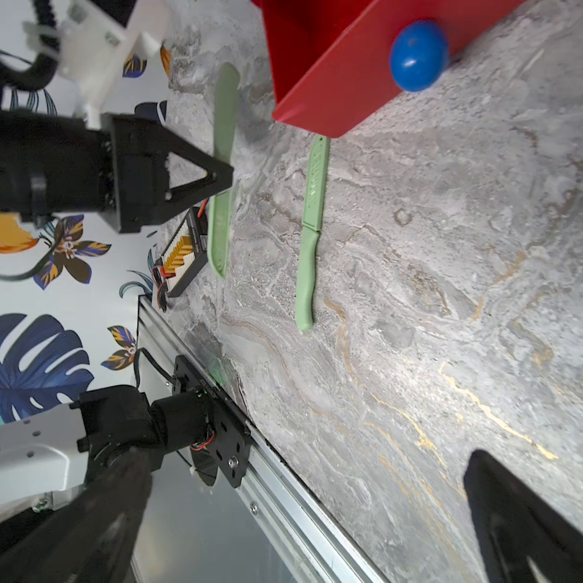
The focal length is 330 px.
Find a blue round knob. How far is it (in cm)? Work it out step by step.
Position in the image: (419, 57)
Endpoints: (400, 32), (436, 79)
Size in the image = sqrt((436 - 400)^2 + (79 - 32)^2) = 59 px
Actual size: about 2.9 cm
Depth = focal length * actual size / size in the image = 330 * 2.9 / 59 = 16.2 cm
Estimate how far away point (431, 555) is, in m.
0.222
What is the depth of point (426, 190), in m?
0.217
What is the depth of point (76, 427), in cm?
33.4
